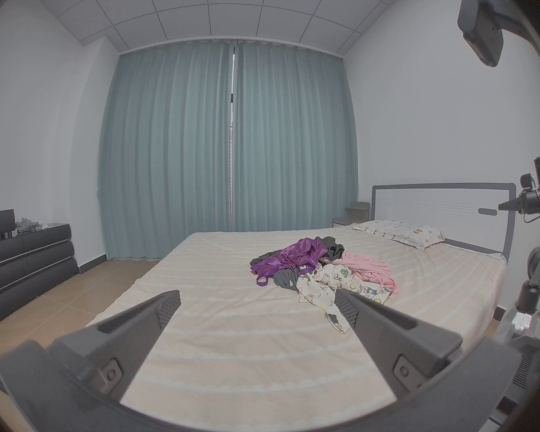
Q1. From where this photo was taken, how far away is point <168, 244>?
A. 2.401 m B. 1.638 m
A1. B

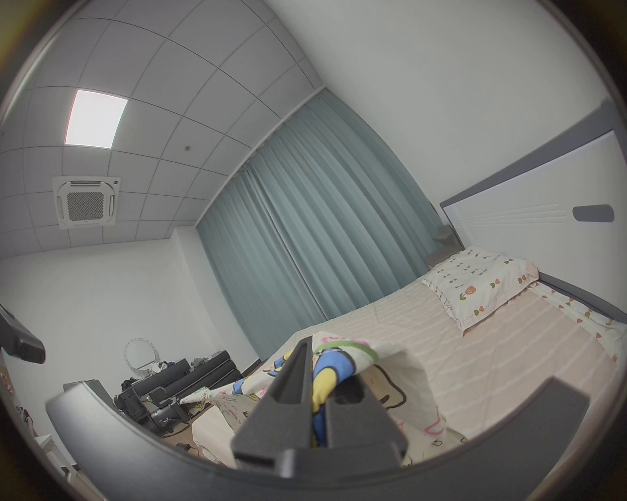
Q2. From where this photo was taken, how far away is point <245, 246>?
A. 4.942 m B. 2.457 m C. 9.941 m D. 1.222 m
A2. B

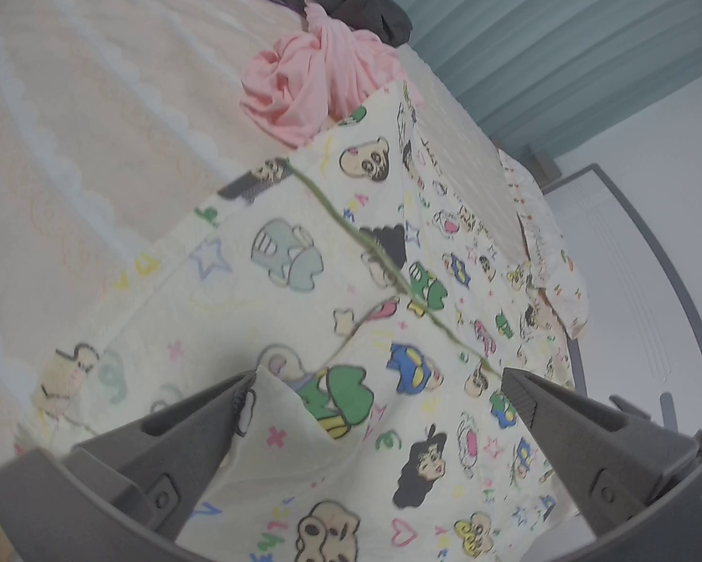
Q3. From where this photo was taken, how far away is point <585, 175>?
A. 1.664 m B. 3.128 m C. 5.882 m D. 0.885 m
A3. D

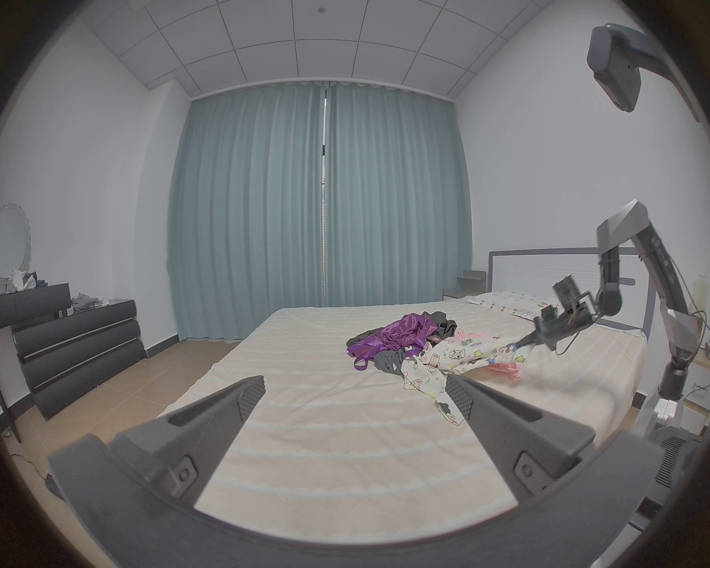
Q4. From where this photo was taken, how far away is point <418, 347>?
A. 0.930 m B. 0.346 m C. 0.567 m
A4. C

